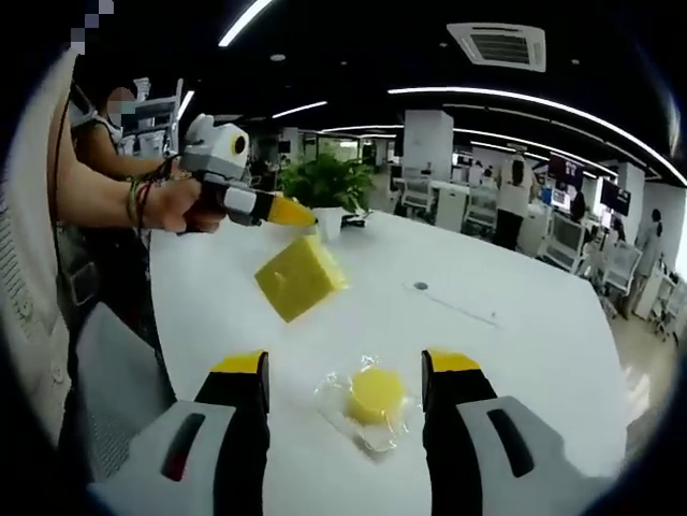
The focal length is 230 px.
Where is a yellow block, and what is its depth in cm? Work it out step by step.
Pixel: (302, 274)
Opposite edges: (283, 251), (315, 303)
Apparent size = √((315 − 283)² + (303 − 251)²) = 61 px
True size ≈ 6.7 cm
Depth = focal length × true size ÷ apparent size = 230 × 6.7 ÷ 61 = 25.3 cm
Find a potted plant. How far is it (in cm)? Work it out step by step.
Pixel: (327, 185)
Opposite edges: (308, 161), (356, 211)
Apparent size = √((356 − 308)² + (211 − 161)²) = 69 px
True size ≈ 24.7 cm
Depth = focal length × true size ÷ apparent size = 230 × 24.7 ÷ 69 = 82.3 cm
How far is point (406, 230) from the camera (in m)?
1.026
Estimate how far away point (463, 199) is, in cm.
279.6
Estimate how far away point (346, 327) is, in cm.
43.9
